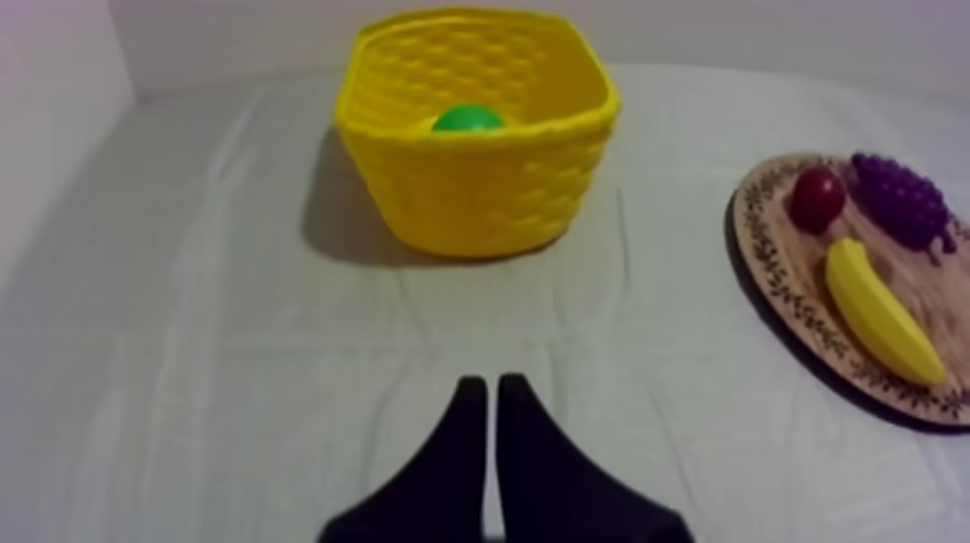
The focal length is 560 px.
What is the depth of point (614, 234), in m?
0.432
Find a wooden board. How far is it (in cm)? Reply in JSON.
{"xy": [783, 253], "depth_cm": 40.4}
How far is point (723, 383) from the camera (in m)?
0.329
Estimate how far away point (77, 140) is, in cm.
51.8
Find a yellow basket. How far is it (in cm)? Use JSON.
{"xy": [477, 191], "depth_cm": 34.8}
